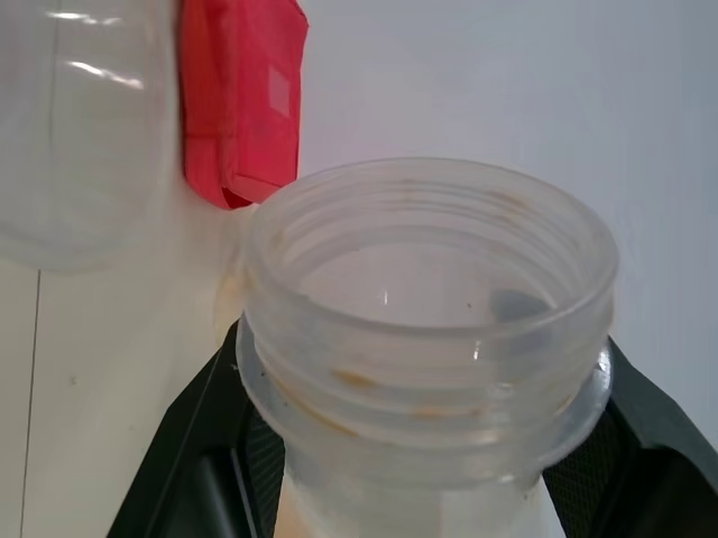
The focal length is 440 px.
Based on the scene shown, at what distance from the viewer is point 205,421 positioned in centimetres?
6.2

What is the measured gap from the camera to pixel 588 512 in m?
0.068

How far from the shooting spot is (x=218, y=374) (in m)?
0.068

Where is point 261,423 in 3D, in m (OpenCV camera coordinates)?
(-0.013, 0.023, 0.065)

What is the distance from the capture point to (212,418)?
63 millimetres

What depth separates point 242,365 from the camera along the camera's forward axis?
0.069 meters

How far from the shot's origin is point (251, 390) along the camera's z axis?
68 mm

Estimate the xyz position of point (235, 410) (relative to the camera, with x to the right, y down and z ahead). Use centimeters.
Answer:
(-1.7, 2.0, 6.3)

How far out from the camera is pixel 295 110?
1.568 feet

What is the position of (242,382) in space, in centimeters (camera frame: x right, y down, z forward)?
(-1.7, 1.8, 6.8)

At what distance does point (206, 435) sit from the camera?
6.1cm

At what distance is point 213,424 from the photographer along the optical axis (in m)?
0.062
